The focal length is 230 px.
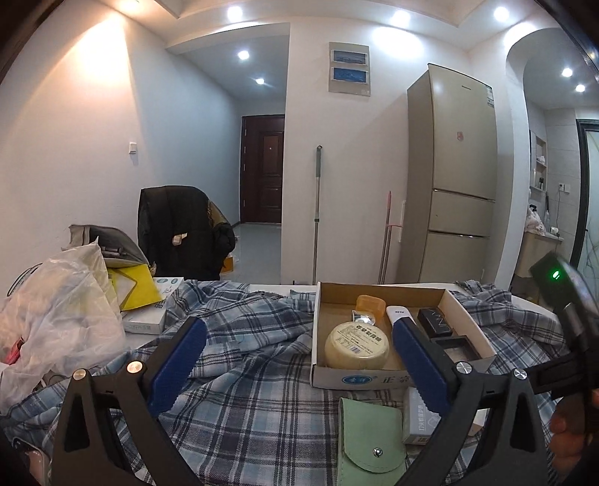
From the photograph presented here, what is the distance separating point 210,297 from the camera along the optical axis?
1.228ft

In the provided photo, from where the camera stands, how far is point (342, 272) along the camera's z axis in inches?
71.83

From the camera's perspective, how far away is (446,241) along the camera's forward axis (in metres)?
1.199

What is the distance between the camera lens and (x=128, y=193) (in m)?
1.472

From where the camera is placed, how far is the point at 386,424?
0.157 metres

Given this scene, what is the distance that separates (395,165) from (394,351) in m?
1.614

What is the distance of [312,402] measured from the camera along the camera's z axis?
201mm

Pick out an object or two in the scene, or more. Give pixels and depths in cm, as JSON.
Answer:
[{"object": "black jacket", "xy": [176, 232], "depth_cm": 128.8}, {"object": "fridge", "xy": [457, 172], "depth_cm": 106.3}, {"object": "round cream tub", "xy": [356, 344], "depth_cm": 22.5}, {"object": "yellow packet", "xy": [139, 292], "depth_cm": 32.4}, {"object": "green pouch", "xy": [369, 437], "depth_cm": 14.0}, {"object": "shallow cardboard box", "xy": [322, 370], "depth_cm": 20.6}]

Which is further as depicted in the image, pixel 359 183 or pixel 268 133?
pixel 268 133

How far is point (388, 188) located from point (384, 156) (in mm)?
243

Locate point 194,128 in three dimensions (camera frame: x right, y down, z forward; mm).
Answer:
(-1311, -1548, 2352)

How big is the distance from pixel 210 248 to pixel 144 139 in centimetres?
129.4

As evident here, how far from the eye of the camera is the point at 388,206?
1445 mm

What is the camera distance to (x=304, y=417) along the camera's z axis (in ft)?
0.604

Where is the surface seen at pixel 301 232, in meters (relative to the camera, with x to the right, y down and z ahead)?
(0.018, -0.151, 1.756)

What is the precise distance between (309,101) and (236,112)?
2855 mm

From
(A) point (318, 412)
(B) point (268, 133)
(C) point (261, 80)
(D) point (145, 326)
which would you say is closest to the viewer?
(A) point (318, 412)

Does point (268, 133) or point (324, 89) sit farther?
point (268, 133)
